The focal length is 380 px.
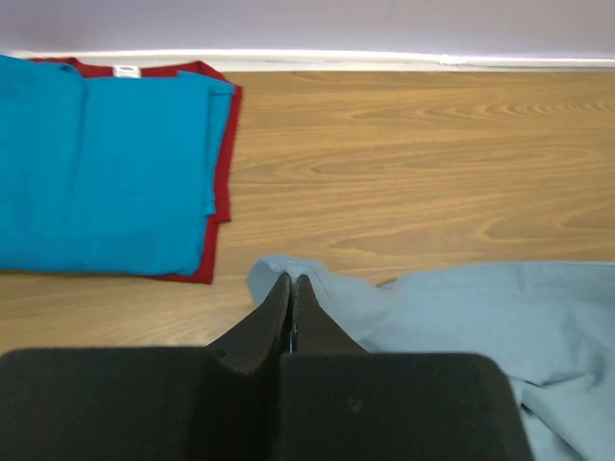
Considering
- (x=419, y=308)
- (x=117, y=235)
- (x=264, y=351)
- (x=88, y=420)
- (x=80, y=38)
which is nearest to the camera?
(x=88, y=420)

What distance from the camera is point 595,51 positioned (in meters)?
0.56

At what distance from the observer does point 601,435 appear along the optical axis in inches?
13.85

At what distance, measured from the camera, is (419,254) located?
16.68 inches

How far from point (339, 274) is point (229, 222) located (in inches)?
5.10

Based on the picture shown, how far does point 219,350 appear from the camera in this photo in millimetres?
76

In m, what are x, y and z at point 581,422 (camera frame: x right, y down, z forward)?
(0.261, 0.179, 0.357)

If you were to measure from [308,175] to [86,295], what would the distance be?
25.8cm

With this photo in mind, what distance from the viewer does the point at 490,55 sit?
537 millimetres

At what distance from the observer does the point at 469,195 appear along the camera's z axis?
458 mm

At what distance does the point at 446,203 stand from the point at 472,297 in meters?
0.11

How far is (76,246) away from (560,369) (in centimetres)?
49.7

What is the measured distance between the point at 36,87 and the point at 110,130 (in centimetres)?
8.0

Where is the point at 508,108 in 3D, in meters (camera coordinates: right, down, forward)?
(0.273, -0.175, 0.513)

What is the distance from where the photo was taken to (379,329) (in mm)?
378

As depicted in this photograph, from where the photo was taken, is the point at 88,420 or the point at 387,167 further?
the point at 387,167

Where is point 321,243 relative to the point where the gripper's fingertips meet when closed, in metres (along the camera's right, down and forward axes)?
(0.019, -0.010, 0.260)

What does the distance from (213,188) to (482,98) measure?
1.256 feet

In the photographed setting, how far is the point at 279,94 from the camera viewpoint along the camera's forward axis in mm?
460

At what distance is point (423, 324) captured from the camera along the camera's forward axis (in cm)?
39.0

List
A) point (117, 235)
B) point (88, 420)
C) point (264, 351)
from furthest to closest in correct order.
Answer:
point (117, 235) > point (264, 351) > point (88, 420)

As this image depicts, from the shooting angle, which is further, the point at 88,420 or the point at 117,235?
the point at 117,235

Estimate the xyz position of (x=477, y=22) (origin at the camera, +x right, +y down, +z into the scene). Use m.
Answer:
(0.215, -0.274, 0.479)

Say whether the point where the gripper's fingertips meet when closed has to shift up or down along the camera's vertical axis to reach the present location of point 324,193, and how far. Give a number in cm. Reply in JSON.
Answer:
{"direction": "up", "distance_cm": 6.6}

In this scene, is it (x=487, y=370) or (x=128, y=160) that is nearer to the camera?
(x=487, y=370)

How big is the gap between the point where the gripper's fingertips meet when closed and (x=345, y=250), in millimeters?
266

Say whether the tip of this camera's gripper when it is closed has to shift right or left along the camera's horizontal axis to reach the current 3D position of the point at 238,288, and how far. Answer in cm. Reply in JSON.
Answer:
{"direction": "left", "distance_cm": 6.6}
